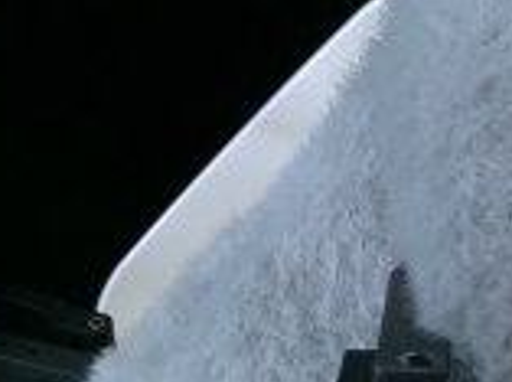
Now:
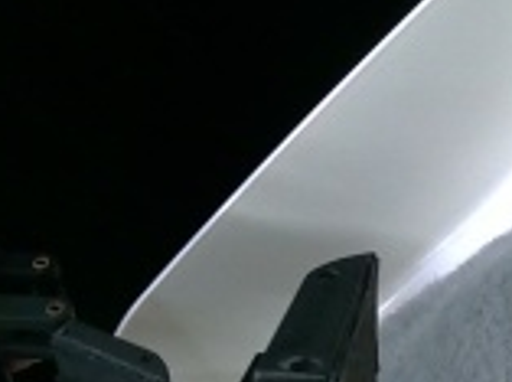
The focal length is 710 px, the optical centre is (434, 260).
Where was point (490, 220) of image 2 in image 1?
hidden
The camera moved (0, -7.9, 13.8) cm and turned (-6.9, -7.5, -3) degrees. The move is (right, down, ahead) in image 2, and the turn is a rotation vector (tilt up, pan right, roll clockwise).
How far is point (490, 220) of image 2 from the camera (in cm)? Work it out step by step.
In image 1: hidden, so can't triangulate
Estimated depth ≈ 33.2 cm
